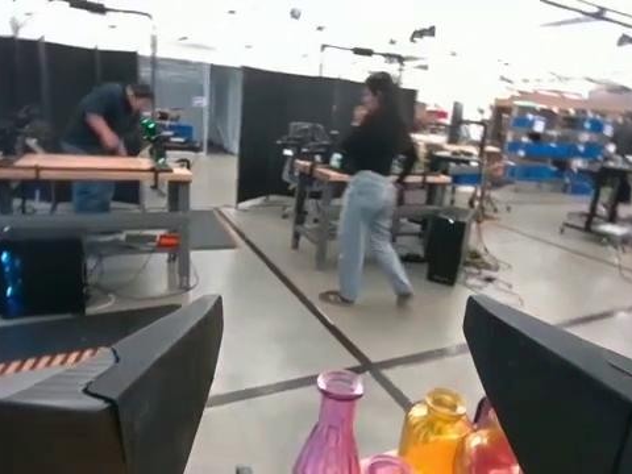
Relative to the camera, pixel (400, 321) is deeper than pixel (62, 256) by 0.5 meters.
The camera's distance to pixel (23, 152) comes out to 2.8 meters.
Pixel (591, 128) and pixel (400, 321) are 4.1 meters apart.
The range from the camera to pixel (228, 240) is 4.2 meters.
Pixel (591, 128) appears at a camera distance of 5.2 meters.
The estimated depth of pixel (616, 137) from the camera is 5.1 meters.
Pixel (545, 148) is at a depth of 5.3 meters.
The direct distance between pixel (23, 152) and pixel (616, 137) works out to 6.1 meters.
